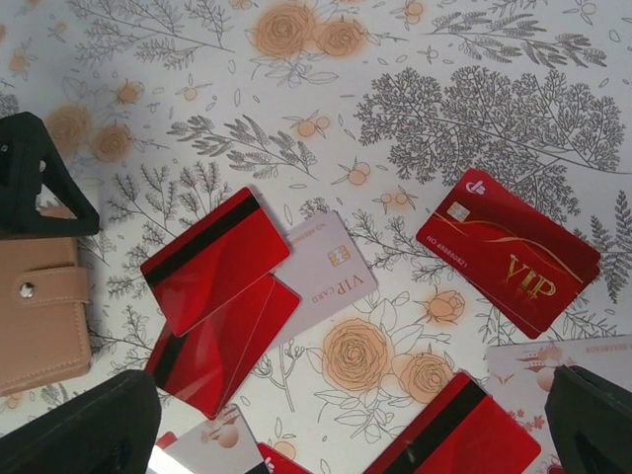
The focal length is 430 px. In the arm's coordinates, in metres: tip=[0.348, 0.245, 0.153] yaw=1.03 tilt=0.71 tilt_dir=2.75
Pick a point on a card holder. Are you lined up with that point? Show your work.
Card holder: at (25, 276)
Where the gripper would land if it went straight down: (394, 369)
Offset right in the picture ≈ -0.222 m
Offset up in the picture ≈ 0.052 m
Picture right, in the arm's axes = (cos(yaw), sin(yaw)) = (cos(1.03), sin(1.03)) = (0.515, 0.857)
Picture up, in the arm's axes = (-sin(yaw), cos(yaw)) = (-0.857, 0.515)
Move = offset right * picture right + offset up * picture up = -0.222 * (0.515, 0.857) + 0.052 * (-0.857, 0.515) = (-0.159, -0.163) m
New position = tip + move = (0.348, 0.245) + (-0.159, -0.163) = (0.189, 0.082) m
Length of the move = sqrt((-0.159)^2 + (-0.163)^2) = 0.228 m
Lined up (within 0.02 m)? 0.228 >= 0.02, so no
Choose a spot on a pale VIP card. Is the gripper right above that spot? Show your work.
Pale VIP card: at (324, 272)
Where the gripper would land if it went straight down: (394, 369)
Offset right in the picture ≈ -0.039 m
Offset up in the picture ≈ 0.053 m
Picture right, in the arm's axes = (cos(yaw), sin(yaw)) = (cos(1.03), sin(1.03)) = (0.515, 0.857)
Picture up, in the arm's axes = (-sin(yaw), cos(yaw)) = (-0.857, 0.515)
Move = offset right * picture right + offset up * picture up = -0.039 * (0.515, 0.857) + 0.053 * (-0.857, 0.515) = (-0.066, -0.006) m
New position = tip + move = (0.348, 0.245) + (-0.066, -0.006) = (0.282, 0.239) m
Length of the move = sqrt((-0.066)^2 + (-0.006)^2) = 0.066 m
Lined up (within 0.02 m)? 0.066 >= 0.02, so no
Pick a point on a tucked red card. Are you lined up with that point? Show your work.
Tucked red card: at (519, 257)
Where the gripper would land if it went straight down: (394, 369)
Offset right in the picture ≈ 0.070 m
Offset up in the picture ≈ 0.058 m
Picture right, in the arm's axes = (cos(yaw), sin(yaw)) = (cos(1.03), sin(1.03)) = (0.515, 0.857)
Picture up, in the arm's axes = (-sin(yaw), cos(yaw)) = (-0.857, 0.515)
Move = offset right * picture right + offset up * picture up = 0.070 * (0.515, 0.857) + 0.058 * (-0.857, 0.515) = (-0.014, 0.090) m
New position = tip + move = (0.348, 0.245) + (-0.014, 0.090) = (0.334, 0.335) m
Length of the move = sqrt((-0.014)^2 + 0.090^2) = 0.091 m
Lined up (within 0.02 m)? 0.091 >= 0.02, so no
